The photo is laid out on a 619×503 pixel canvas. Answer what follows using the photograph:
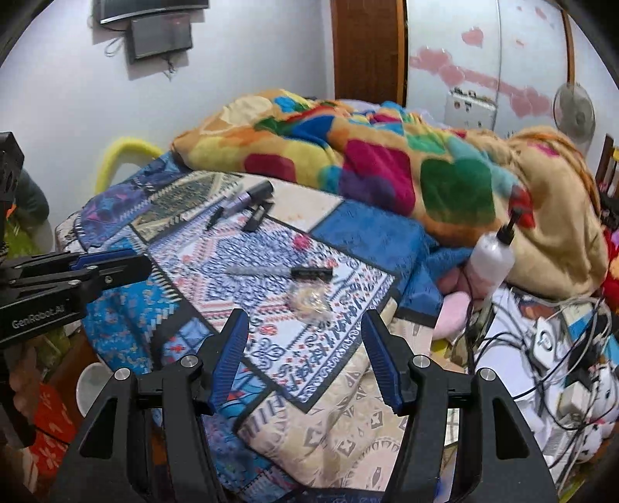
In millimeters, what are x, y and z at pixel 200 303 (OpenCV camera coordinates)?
(-116, 53, 248)

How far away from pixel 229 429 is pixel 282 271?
18.1 centimetres

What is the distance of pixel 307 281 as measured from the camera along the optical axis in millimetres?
261

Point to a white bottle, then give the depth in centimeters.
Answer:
(489, 261), 25.8 centimeters

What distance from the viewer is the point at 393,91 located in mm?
1927

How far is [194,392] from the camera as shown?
0.06 m

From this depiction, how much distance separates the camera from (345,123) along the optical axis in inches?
18.21

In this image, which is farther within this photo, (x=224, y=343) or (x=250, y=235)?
(x=250, y=235)

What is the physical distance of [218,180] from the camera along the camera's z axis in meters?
0.47

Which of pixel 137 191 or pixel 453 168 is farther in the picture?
pixel 137 191

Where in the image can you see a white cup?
(90, 382)

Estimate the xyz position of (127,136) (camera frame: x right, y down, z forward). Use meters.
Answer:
(-0.946, -0.649, 0.900)

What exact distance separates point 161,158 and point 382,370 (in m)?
0.87

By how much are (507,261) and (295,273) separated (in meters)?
0.30

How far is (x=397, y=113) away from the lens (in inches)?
29.23

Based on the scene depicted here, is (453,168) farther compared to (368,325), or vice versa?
(453,168)

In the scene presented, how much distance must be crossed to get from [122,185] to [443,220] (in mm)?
773

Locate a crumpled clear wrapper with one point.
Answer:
(309, 301)

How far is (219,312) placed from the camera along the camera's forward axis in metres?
0.24

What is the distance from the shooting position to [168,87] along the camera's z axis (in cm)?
96.0
